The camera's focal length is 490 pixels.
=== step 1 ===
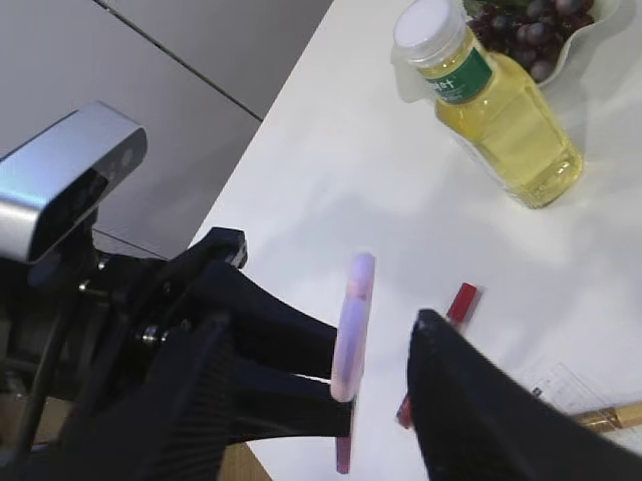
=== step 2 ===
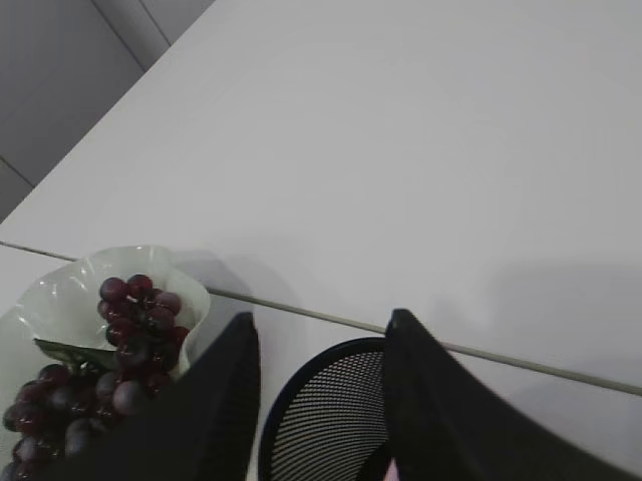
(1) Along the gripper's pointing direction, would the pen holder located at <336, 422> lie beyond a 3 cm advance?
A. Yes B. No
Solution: A
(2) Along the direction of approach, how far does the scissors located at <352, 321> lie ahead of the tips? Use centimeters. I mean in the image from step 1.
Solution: 2.4 cm
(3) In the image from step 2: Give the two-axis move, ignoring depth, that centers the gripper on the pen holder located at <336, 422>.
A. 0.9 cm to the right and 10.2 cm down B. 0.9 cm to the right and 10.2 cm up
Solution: A
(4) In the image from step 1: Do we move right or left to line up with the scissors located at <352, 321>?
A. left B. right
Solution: B
